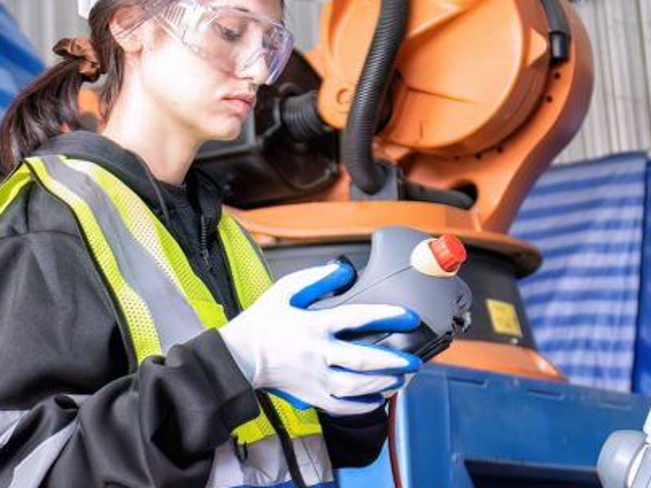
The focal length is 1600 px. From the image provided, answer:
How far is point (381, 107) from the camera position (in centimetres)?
333

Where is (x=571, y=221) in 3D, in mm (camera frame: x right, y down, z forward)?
(1137, -106, 7362)

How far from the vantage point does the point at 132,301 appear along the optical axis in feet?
5.35

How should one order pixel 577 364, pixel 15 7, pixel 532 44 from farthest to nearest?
pixel 15 7, pixel 577 364, pixel 532 44

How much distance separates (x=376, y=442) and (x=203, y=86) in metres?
0.47

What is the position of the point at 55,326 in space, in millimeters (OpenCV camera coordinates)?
(-262, 81, 1593)

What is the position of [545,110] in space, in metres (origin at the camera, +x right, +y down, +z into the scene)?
(0.47, -0.29, 3.43)

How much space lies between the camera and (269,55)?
72.1 inches

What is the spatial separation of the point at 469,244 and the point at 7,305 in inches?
70.2

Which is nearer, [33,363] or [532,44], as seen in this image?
[33,363]

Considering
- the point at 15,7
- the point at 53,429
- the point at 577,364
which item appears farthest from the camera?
the point at 15,7

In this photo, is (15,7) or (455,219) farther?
(15,7)

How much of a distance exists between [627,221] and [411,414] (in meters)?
4.61

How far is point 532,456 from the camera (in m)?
3.07

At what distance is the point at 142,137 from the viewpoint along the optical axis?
1.85 metres

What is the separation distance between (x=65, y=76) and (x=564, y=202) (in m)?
5.69

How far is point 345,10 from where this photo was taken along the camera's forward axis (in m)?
3.41

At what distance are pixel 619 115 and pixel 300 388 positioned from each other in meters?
7.90

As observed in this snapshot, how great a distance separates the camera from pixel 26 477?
152 cm

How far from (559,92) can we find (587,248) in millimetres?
3916

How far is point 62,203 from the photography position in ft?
5.49

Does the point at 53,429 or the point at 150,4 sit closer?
the point at 53,429

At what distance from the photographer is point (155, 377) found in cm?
147
